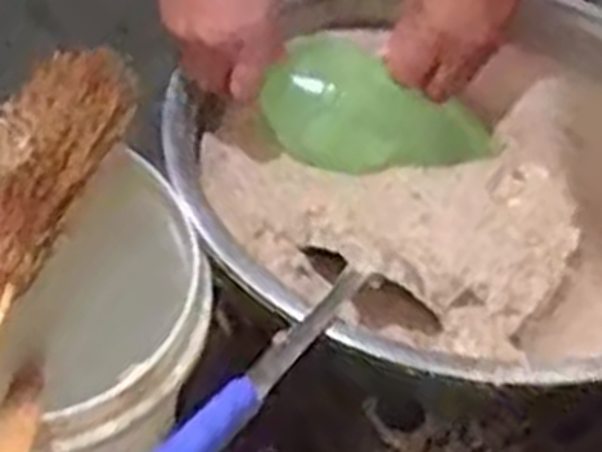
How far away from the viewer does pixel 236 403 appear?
2.063 feet

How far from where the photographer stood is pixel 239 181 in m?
0.86

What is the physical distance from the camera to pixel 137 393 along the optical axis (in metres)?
0.71

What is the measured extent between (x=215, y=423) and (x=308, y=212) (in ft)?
0.89

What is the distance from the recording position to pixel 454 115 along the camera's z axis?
0.95 m

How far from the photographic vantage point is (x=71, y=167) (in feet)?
2.44

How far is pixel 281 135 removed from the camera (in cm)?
87.4

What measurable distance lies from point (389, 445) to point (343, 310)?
14.0cm

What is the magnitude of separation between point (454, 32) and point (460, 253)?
0.513 feet

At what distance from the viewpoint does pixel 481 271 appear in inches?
33.36

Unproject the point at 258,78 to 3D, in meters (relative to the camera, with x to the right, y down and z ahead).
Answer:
(-0.030, -0.103, 0.824)

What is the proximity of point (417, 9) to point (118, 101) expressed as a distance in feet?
0.76

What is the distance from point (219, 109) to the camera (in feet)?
2.88

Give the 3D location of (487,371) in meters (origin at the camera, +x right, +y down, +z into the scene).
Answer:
(0.108, 0.086, 0.732)

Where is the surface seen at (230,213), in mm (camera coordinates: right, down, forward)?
(-50, -9, 835)

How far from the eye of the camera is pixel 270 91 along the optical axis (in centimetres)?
85.4
